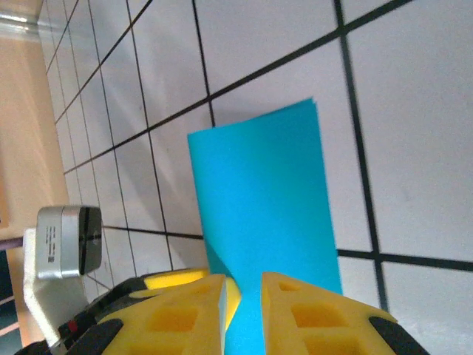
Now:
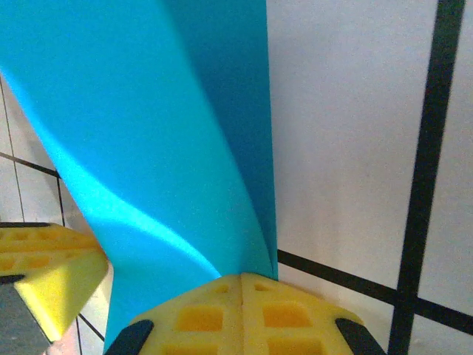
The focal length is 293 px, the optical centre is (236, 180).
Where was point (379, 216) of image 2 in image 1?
[363, 221]
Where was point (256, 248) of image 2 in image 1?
[315, 250]
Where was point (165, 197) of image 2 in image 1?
[263, 233]
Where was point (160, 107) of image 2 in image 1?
[257, 189]
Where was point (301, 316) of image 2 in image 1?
on the gripper
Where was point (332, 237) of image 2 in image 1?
[347, 235]
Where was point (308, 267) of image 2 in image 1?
[341, 252]
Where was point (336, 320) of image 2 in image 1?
on the gripper
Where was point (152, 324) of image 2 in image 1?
on the gripper
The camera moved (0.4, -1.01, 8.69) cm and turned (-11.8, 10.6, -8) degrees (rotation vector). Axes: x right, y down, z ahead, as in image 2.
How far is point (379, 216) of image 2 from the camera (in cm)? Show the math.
Same point in image 1: (363, 221)
Lens distortion: small
With the camera's turn undone = (363, 221) rotated by (11.8, -10.6, 8) degrees = (299, 172)
Disparity in x = 299 - 379 = -80 px
Pixels from centre = 299 - 236 = 63 px
Depth = (focal length × move right - pixels from centre × move ahead) / disparity = (293 × 0.4 - 63 × 8.69) / (-80) = (117.2 - 547.47) / (-80) = -430.27 / (-80) = 5.4 cm
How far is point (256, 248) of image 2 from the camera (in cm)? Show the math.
Same point in image 1: (315, 250)
Lens distortion: small
With the camera's turn undone = (315, 250) rotated by (11.8, -10.6, 8) degrees = (252, 193)
Disparity in y = 193 - 248 = -55 px
Pixels from centre = 193 - 180 = 13 px
Depth = (focal length × move down - pixels from centre × move ahead) / disparity = (293 × (-1.01) - 13 × 8.69) / (-55) = (-295.93 - 112.97) / (-55) = -408.9 / (-55) = 7.4 cm
